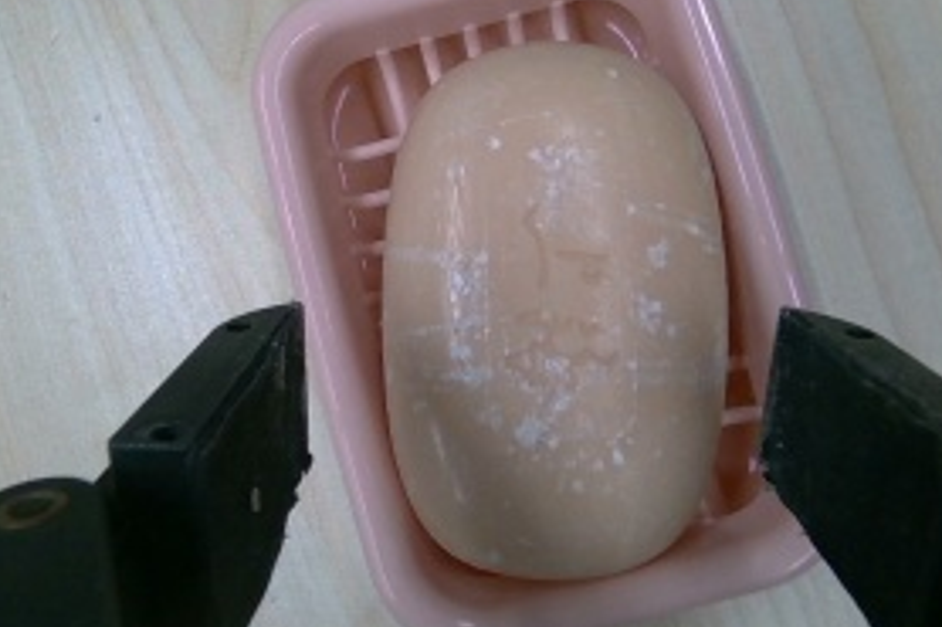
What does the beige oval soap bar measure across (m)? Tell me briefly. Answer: To grasp the beige oval soap bar, the gripper must open about 0.056 m.
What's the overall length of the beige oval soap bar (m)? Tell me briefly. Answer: In real life, the beige oval soap bar is about 0.089 m long.
